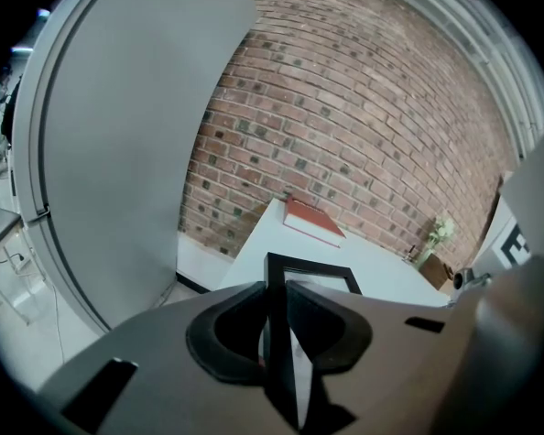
What distance is the spot at pixel [219, 250] from the camera at? A rough figure will do. Spell it out. -> sixty-nine centimetres
In the actual world, the spot at pixel [396, 292] is how far from the spot at pixel [225, 220]? A rough figure will do. Spell it out. -> sixty-six centimetres
Say how far the spot at pixel [296, 198] is from the spot at pixel [265, 323]. A rough figure will do. Spell it out. -> fifty centimetres
what is distance of the spot at pixel [396, 292] to the camera
A rough figure will do. Spell it out. -> twenty-three centimetres
whats closer to the camera the spot at pixel [296, 198] or the spot at pixel [273, 263] -> the spot at pixel [273, 263]
